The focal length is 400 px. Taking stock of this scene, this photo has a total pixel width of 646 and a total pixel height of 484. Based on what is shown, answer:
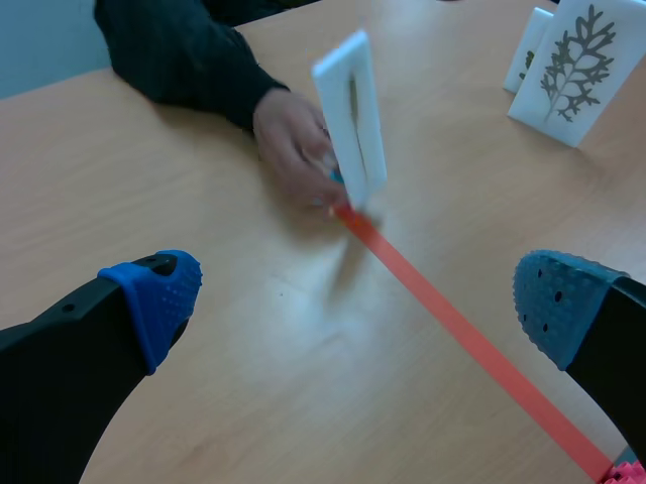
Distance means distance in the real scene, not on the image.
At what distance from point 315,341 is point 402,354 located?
2.67 inches

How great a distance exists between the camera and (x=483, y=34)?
0.583 meters

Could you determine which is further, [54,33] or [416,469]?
[54,33]

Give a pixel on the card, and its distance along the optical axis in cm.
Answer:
(352, 121), 30.7 cm

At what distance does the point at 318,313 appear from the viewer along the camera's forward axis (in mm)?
325

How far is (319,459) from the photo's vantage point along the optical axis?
264 millimetres

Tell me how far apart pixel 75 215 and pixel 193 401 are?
0.226 metres

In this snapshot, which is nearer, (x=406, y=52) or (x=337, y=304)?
(x=337, y=304)

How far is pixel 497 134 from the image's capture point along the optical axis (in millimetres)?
455

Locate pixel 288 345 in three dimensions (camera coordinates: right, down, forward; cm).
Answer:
(-3.0, 7.4, 30.9)

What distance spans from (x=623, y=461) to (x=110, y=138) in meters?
0.547

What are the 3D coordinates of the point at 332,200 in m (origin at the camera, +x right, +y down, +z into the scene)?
(0.006, -0.046, 0.365)

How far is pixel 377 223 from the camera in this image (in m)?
0.379

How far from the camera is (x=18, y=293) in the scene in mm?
332

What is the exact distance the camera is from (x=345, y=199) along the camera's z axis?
359 mm

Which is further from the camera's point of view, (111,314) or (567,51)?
(567,51)

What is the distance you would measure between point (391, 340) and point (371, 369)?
1.13 inches

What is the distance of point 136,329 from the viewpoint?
88 millimetres
